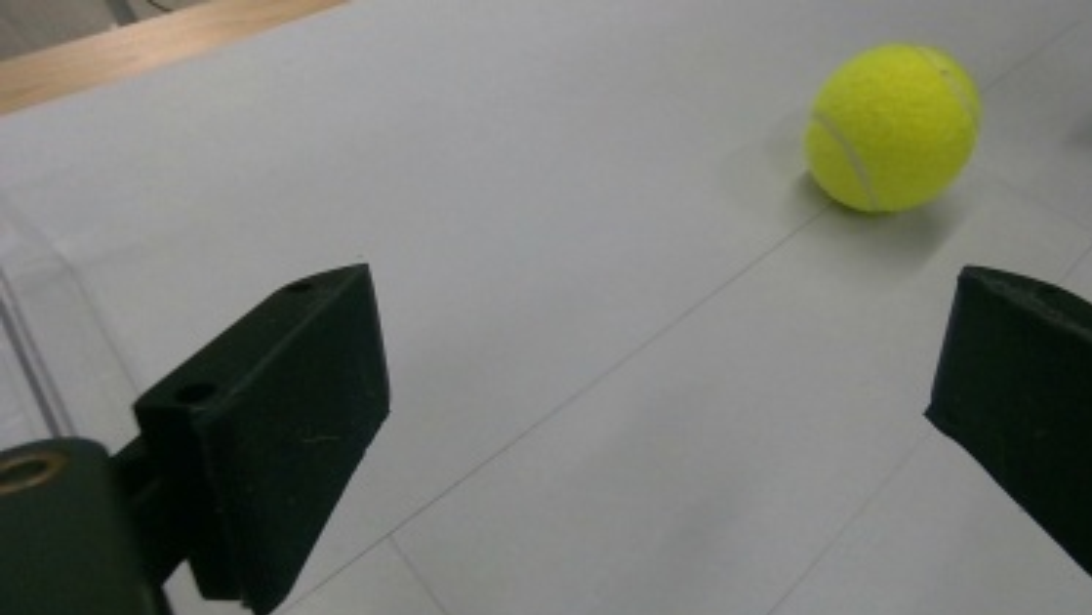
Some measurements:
The ball: how wide? Use m. Reply in plain English. -> Something like 0.062 meters.
I'd like the distance from the camera to the ball. Use m. Reply in plain English. -> Depth: 0.237 meters.
